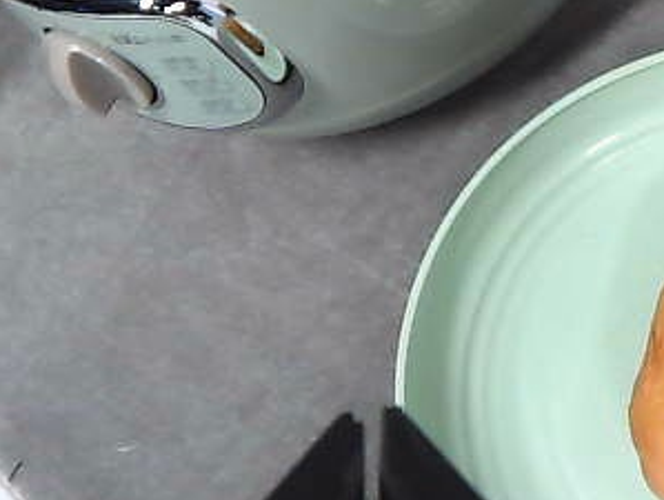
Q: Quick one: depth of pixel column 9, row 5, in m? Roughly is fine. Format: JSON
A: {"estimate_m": 0.33}
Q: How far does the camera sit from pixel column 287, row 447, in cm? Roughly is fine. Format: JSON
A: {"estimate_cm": 35}
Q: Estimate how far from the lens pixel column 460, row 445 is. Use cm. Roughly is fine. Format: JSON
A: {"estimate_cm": 31}
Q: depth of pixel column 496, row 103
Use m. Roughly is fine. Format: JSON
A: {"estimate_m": 0.36}
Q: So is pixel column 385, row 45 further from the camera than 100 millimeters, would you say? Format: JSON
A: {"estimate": true}
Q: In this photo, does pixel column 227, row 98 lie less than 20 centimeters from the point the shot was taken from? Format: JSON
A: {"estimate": false}
